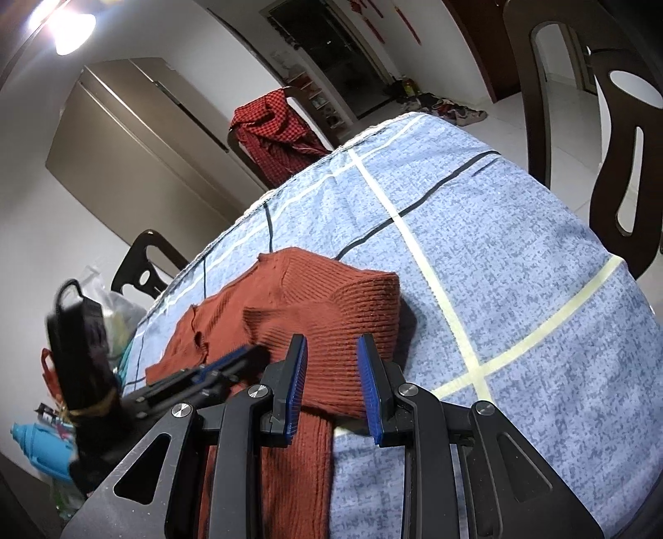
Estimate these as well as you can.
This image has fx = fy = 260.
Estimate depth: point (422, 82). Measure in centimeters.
about 198.5 centimeters
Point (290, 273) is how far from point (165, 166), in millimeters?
about 960 millimeters
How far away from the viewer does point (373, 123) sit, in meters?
about 2.422 meters
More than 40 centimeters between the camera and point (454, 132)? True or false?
false
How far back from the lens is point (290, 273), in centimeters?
about 26.7 centimeters
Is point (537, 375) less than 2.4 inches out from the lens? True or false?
false
